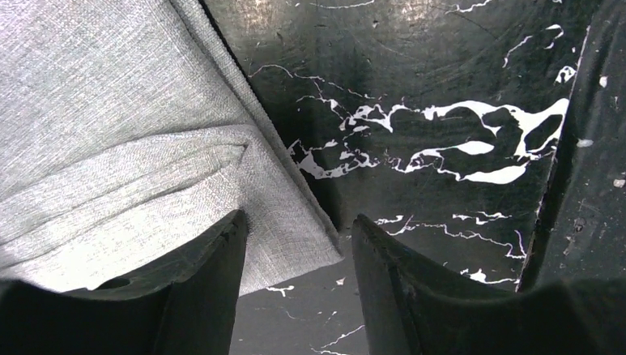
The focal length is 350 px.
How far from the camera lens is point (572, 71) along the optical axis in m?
0.139

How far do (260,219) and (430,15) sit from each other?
109mm

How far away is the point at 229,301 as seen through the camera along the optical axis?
4.45 inches

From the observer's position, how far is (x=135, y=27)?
125 millimetres

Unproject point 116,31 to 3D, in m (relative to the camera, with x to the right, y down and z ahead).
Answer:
(-0.072, -0.054, 0.125)

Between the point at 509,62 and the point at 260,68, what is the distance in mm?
99

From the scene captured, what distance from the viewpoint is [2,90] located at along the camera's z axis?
0.136m

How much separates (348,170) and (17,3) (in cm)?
14.2

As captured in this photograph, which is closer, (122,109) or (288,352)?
(122,109)

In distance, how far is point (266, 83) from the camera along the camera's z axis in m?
0.144

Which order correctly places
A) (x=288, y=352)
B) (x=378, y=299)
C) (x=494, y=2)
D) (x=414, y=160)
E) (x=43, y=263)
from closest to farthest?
1. (x=378, y=299)
2. (x=494, y=2)
3. (x=414, y=160)
4. (x=43, y=263)
5. (x=288, y=352)

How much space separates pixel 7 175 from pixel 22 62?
0.061 metres

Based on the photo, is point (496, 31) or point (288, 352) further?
point (288, 352)

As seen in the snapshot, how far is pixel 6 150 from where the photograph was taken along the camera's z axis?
0.152 m

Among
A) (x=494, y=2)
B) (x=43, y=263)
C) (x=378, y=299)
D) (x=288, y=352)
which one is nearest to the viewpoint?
(x=378, y=299)

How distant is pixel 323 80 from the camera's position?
143 mm

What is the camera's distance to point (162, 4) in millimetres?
122

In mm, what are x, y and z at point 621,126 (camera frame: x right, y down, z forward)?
(130, -22, 150)

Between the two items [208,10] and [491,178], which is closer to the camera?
[208,10]

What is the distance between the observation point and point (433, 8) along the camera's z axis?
0.425 feet

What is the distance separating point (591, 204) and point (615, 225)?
0.020 metres

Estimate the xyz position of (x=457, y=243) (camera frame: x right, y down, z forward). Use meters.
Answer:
(0.074, 0.034, 0.181)

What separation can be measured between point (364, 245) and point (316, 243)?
2.01 inches
